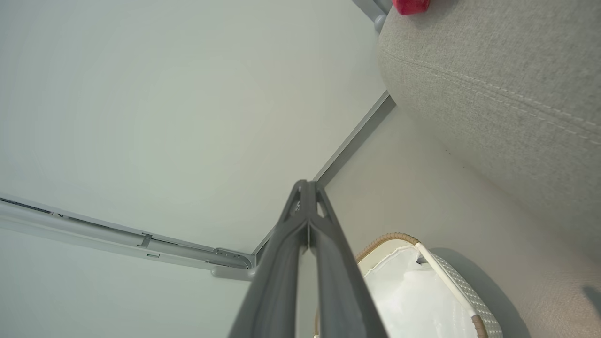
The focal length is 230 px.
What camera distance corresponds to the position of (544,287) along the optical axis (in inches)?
13.19

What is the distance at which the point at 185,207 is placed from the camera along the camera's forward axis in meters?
0.839

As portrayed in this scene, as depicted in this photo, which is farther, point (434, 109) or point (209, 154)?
point (209, 154)

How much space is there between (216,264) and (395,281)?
0.738 meters

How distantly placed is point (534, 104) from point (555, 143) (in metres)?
0.030

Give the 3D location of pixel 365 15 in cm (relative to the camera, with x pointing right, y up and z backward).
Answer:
(15.9, 42.9, -56.2)

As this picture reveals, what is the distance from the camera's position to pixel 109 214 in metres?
0.793

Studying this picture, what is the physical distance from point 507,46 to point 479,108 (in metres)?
0.049

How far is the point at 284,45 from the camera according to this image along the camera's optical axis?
57.6cm

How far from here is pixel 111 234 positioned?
761 mm

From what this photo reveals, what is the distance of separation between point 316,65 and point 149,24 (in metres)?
0.404

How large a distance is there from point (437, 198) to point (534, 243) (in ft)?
0.646

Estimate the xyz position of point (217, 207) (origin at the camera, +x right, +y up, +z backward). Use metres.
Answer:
(-0.318, -0.078, -0.863)

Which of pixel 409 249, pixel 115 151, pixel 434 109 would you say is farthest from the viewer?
pixel 115 151

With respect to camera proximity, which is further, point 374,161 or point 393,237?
point 374,161

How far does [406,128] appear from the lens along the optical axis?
2.278 feet

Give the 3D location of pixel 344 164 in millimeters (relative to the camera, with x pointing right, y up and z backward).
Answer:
(164, 85, -879)

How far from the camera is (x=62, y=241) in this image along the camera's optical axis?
2.141 ft

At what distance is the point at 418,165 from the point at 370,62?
1.030 feet

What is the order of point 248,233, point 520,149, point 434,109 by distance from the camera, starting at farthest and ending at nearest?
point 248,233
point 434,109
point 520,149

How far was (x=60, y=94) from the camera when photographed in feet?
1.744

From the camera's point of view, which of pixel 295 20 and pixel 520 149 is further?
pixel 295 20

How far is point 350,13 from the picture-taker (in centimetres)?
55.4
